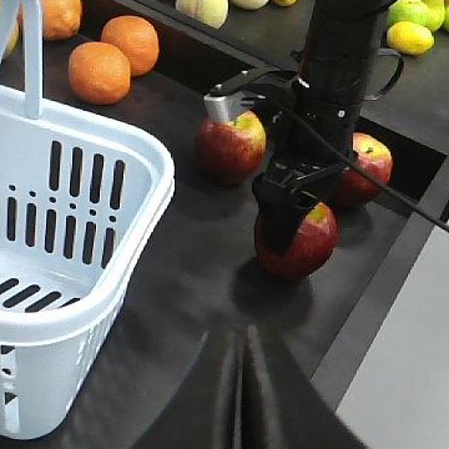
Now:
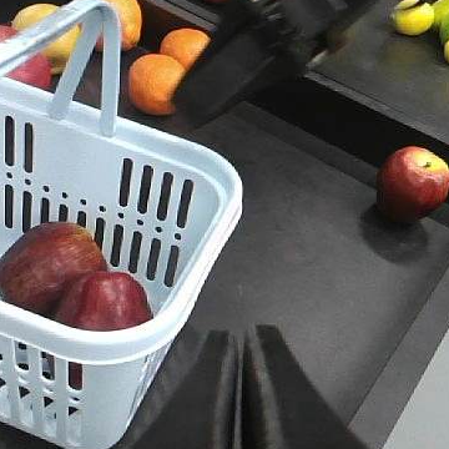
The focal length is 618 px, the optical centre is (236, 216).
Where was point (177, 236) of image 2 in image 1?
[112, 218]
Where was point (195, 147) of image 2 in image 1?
[125, 127]
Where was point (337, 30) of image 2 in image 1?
moved
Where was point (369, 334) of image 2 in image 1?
[313, 314]
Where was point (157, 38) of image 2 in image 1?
[98, 26]
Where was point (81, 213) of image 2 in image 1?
[11, 200]
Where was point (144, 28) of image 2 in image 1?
[84, 15]
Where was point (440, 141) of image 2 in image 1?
[381, 125]
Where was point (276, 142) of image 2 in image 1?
hidden
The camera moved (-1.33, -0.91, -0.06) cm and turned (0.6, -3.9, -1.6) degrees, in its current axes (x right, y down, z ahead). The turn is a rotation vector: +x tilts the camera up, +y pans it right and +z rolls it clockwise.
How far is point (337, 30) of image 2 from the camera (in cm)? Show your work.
Match in image 1: it moved, so can't triangulate
Depth: about 33.8 cm
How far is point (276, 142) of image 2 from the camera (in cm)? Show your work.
Match in image 1: hidden, so can't triangulate
Depth: about 77.0 cm
